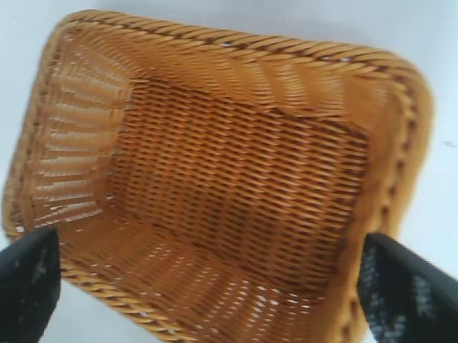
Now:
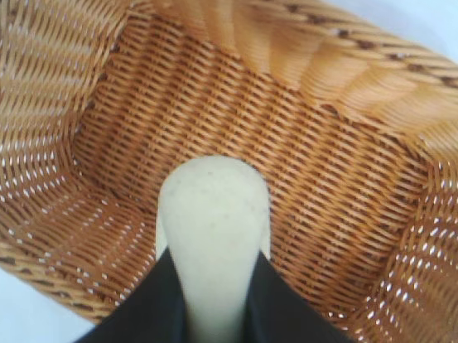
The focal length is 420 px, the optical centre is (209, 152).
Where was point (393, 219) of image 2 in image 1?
[347, 192]
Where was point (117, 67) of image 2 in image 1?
[129, 120]
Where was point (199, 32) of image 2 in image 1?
[176, 81]
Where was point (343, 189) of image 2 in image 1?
[300, 175]
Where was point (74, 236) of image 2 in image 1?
[96, 242]
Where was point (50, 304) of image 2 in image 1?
[104, 321]
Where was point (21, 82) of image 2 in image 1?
[57, 139]
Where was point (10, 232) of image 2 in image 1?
hidden
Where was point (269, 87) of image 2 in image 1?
[231, 107]
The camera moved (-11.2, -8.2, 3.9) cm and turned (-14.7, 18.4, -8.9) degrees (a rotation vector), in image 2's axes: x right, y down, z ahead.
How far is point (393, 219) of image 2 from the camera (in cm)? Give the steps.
Match in image 1: (347, 192)
Lens distortion: small
With the camera's turn undone = (347, 192) rotated by (14.7, -18.4, 8.9) degrees = (208, 93)
Parallax in x = 208 - 393 = -185 px
Pixels from centre = 208 - 209 = -1 px
Depth = (focal length * move right - pixels from centre * move ahead) / parallax = (420 * (-11.2) - (-1) * 3.9) / (-185) = (-4704 - (-3.9)) / (-185) = -4700.1 / (-185) = 25.4 cm
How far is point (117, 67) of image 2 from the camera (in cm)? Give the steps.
Match in image 1: (129, 120)
Lens distortion: small
With the camera's turn undone = (129, 120) rotated by (14.7, -18.4, 8.9) degrees = (-20, -32)
Parallax in x = -20 - 117 = -137 px
Pixels from centre = -20 - 209 = -229 px
Depth = (focal length * move right - pixels from centre * move ahead) / parallax = (420 * (-11.2) - (-229) * 3.9) / (-137) = (-4704 - (-893.1)) / (-137) = -3810.9 / (-137) = 27.8 cm
